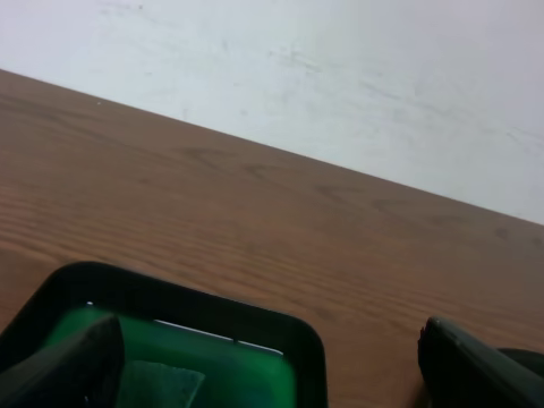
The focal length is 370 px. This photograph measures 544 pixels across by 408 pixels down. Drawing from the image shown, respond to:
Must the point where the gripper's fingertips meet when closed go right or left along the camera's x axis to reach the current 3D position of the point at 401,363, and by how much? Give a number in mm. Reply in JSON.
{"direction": "right", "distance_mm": 115}

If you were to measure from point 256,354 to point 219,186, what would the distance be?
23.6cm

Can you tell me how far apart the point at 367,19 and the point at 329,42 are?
60 millimetres

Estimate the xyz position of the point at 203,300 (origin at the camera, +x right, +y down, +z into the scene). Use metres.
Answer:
(-0.049, 0.069, 0.263)

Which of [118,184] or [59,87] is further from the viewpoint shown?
[59,87]

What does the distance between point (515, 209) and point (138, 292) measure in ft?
2.355

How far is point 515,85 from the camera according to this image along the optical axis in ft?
1.889

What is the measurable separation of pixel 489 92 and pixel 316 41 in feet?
0.955

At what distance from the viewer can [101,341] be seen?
0.084 metres

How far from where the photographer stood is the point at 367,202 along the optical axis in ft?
1.826

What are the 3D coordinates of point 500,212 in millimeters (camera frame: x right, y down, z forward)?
(438, 16, 700)

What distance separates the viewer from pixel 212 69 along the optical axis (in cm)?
54.0

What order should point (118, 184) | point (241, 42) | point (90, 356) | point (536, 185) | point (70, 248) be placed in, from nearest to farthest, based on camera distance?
point (90, 356), point (70, 248), point (118, 184), point (241, 42), point (536, 185)

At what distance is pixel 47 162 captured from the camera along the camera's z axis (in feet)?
1.286

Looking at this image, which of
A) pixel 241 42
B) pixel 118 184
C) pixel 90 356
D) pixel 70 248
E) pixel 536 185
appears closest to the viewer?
pixel 90 356

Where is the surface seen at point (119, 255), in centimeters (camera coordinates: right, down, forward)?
(-13.2, 4.5, 31.9)

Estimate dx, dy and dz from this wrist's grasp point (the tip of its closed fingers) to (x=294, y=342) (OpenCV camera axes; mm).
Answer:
(17, 69, 177)

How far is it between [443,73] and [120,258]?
52.4 centimetres

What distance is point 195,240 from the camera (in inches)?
14.43

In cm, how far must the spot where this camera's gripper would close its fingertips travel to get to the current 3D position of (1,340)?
17.5

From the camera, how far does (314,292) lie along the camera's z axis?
35.9 cm

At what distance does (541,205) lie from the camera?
703 mm

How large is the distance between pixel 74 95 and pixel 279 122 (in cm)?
30.9

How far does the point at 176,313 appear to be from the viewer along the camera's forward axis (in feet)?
0.879

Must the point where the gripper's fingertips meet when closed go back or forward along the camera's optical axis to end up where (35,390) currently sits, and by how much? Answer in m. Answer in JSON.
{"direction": "back", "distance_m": 0.034}

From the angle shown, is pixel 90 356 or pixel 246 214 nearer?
pixel 90 356
